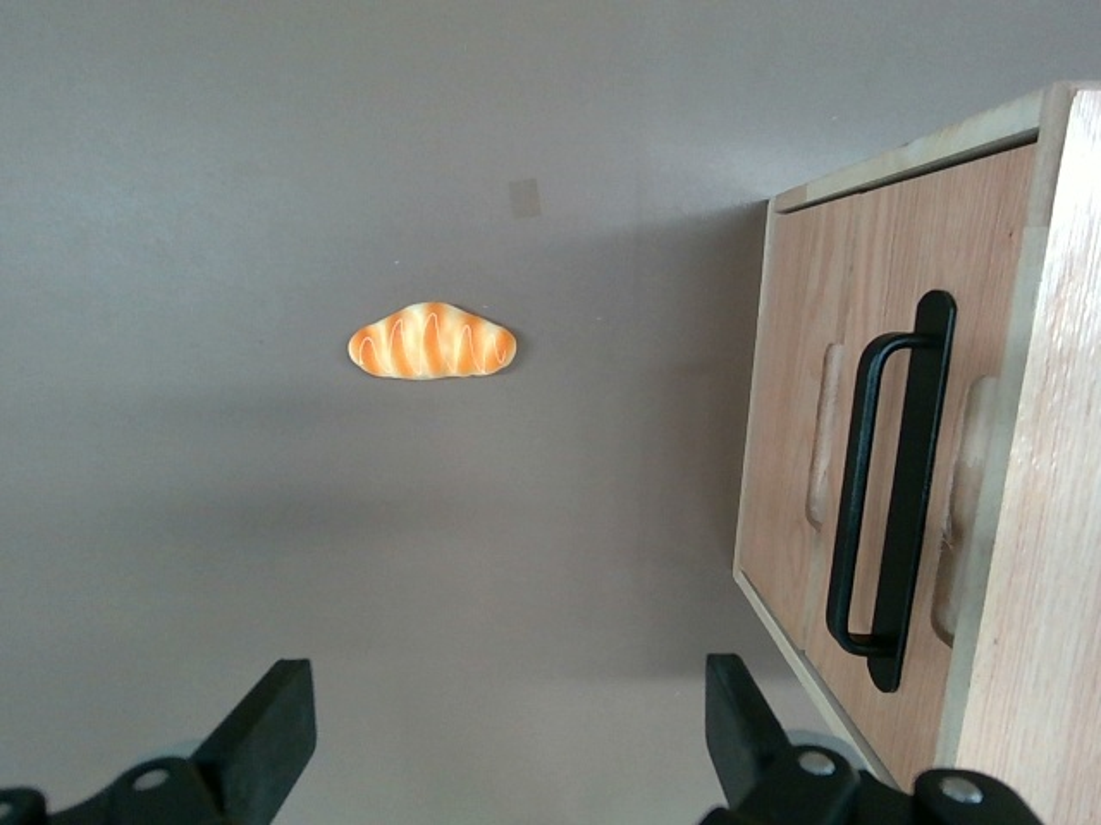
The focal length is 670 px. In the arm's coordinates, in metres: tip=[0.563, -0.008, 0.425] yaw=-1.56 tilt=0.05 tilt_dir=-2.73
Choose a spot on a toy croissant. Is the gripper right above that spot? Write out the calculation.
Toy croissant: at (430, 342)
Spot straight below the gripper: (529, 379)
Gap right in the picture ~ -0.078 m
Gap up in the picture ~ 0.037 m
Picture right, in the arm's axes = (cos(yaw), sin(yaw)) = (cos(-1.56), sin(-1.56)) = (0.011, -1.000)
Picture up, in the arm's axes = (-sin(yaw), cos(yaw)) = (1.000, 0.011)
Move = gap right * picture right + gap up * picture up = -0.078 * (0.011, -1.000) + 0.037 * (1.000, 0.011) = (0.036, 0.078) m
Goal = tip + move = (0.563, -0.008) + (0.036, 0.078) = (0.599, 0.070) m
Length of the move = sqrt(0.036**2 + 0.078**2) = 0.086 m
Lined up (within 0.02 m)? 0.086 >= 0.02, so no
